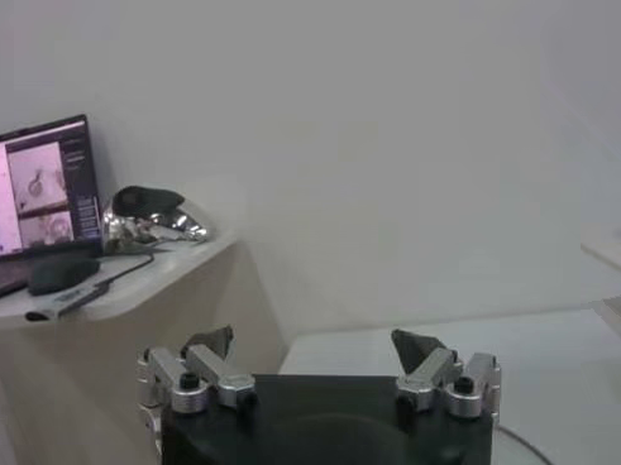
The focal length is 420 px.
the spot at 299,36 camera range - 65.7 centimeters
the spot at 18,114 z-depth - 77.1 centimeters
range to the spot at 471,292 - 68.8 centimeters
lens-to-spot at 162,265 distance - 53.6 centimeters
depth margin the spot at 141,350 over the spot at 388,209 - 13.2 centimeters
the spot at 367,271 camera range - 71.0 centimeters
